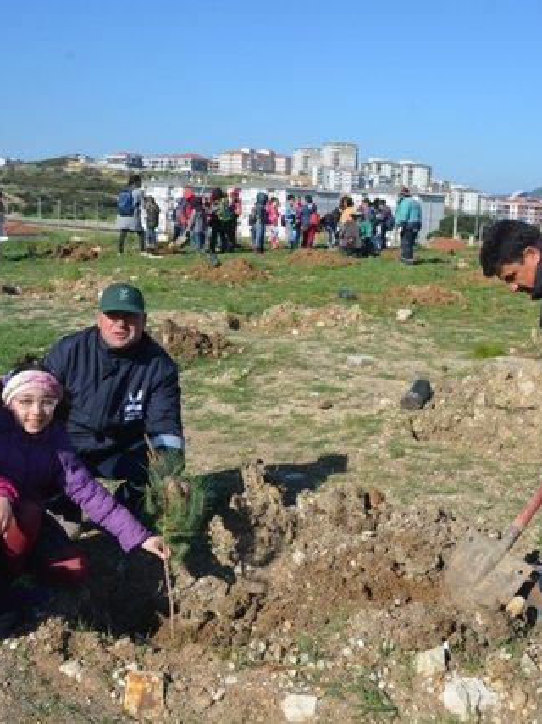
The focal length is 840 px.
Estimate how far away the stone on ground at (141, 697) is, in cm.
332.6
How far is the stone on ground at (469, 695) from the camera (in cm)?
337.5
